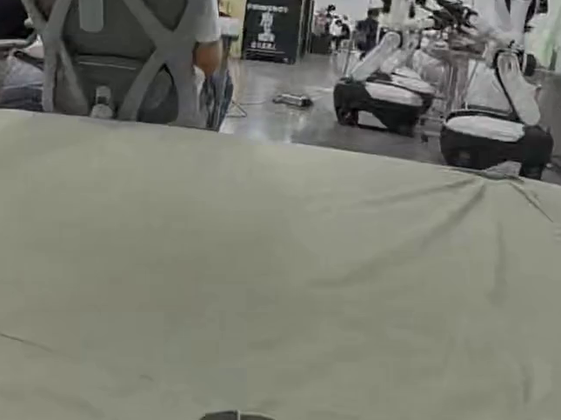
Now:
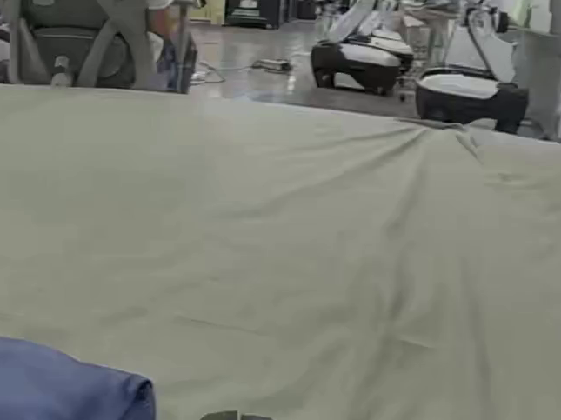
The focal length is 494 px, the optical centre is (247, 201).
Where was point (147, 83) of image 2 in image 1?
[189, 119]
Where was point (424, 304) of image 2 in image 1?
[544, 380]
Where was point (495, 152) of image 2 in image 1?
[556, 206]
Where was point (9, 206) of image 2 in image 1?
[77, 260]
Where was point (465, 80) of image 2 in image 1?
[492, 122]
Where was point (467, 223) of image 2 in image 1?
[556, 286]
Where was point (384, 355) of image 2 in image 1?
out of view
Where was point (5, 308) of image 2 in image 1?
[102, 395]
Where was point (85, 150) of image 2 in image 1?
[148, 194]
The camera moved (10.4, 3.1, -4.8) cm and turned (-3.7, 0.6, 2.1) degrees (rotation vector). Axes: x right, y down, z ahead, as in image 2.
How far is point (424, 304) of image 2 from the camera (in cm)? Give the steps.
Match in image 1: (544, 380)
Lens distortion: too large to triangulate
Depth ≈ 43.3 cm
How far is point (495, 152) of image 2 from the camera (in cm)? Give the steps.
Match in image 1: (556, 206)
Lens distortion: too large to triangulate
Depth ≈ 90.9 cm
